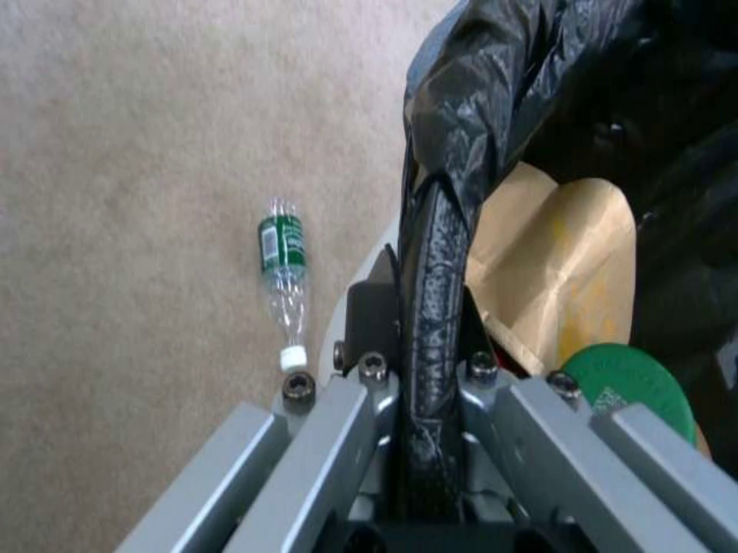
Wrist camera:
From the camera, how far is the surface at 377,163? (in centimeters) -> 71.4 centimetres
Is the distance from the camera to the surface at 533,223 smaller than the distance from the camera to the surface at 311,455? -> no
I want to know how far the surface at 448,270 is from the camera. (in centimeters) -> 9.0 centimetres
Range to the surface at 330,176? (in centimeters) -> 64.4 centimetres
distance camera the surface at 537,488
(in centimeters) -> 7.5 centimetres
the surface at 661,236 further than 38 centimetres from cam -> no
